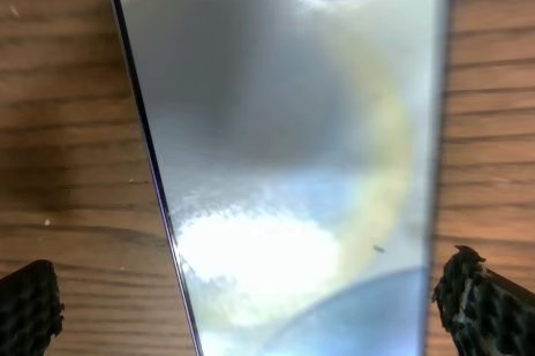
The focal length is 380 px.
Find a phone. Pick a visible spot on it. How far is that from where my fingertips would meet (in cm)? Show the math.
Where the fingertips would meet: at (237, 282), depth ≈ 9.5 cm
Phone: at (286, 149), depth ≈ 10.4 cm
Ahead = object depth − fingertip depth = 10.4 − 9.5 = 0.9 cm
Right of the fingertips ≈ 1.4 cm
Down from the fingertips ≈ -3.4 cm
Total distance = √(ahead² + right² + down²) = √(0.9² + 1.4² + (-3.4)²) = 3.8 cm
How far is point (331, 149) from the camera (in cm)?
10.5
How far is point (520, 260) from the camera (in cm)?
12.2
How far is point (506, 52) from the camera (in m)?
0.10
